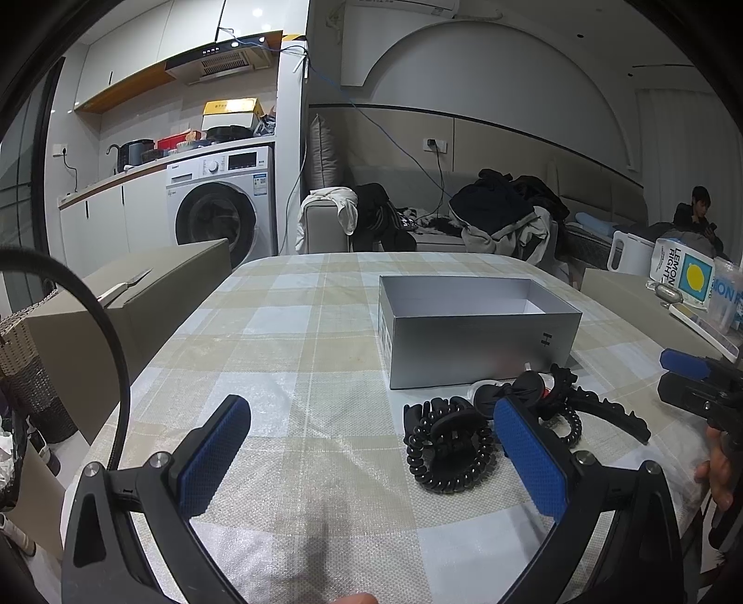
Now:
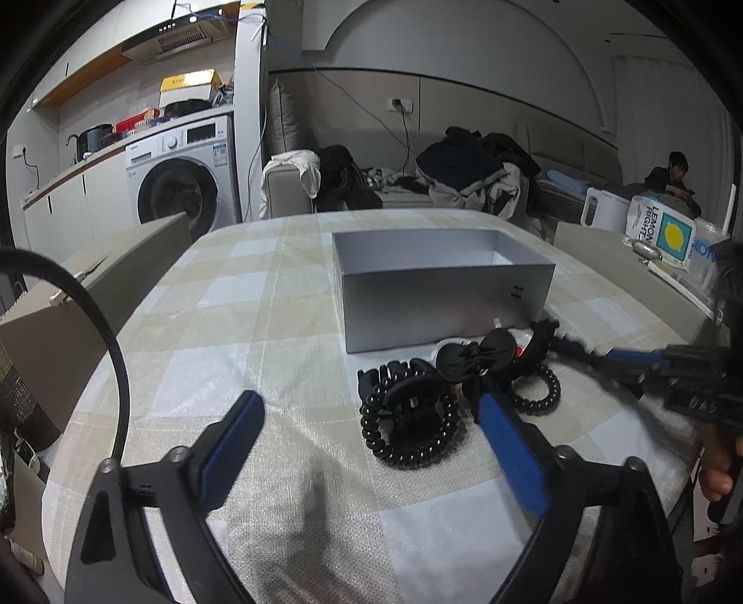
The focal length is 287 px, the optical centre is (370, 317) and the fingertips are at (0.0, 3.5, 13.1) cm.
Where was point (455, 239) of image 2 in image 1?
[491, 287]
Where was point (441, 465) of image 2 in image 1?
[474, 491]
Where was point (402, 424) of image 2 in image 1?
[443, 454]
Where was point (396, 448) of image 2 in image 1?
[435, 474]
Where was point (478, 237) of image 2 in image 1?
[512, 285]
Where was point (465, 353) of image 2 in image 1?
[499, 393]
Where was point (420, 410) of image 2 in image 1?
[459, 441]
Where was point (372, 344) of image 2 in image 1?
[415, 382]
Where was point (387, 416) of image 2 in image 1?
[430, 446]
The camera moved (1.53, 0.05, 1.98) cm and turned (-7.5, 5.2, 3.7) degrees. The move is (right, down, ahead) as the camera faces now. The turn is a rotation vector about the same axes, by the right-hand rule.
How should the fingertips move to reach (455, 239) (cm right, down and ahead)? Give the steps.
Same point in image 1: (491, 287)
Lens distortion: small
Without the rotation = (491, 287) rotated by (7.5, -5.2, -3.7) degrees = (460, 243)
Parallax in x = 460 - 455 = 5 px, too small to triangulate
Depth ≈ 28.4 cm
Right of the camera ≈ 9.0 cm
Down from the camera ≈ -8.2 cm
From the fingertips = (right, down, depth) - fingertips = (9.0, -8.2, 28.4) - (0.0, 3.5, 13.1) = (9.0, -11.7, 15.3) cm
Between the fingers? no
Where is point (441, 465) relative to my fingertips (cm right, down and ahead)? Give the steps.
Same point in image 1: (474, 491)
Lens distortion: too large to triangulate
Depth ≈ 13.4 cm
Right of the camera ≈ 3.8 cm
Down from the camera ≈ 7.8 cm
From the fingertips = (right, down, depth) - fingertips = (3.8, 7.8, 13.4) - (0.0, 3.5, 13.1) = (3.8, 4.3, 0.3) cm
Between the fingers? no
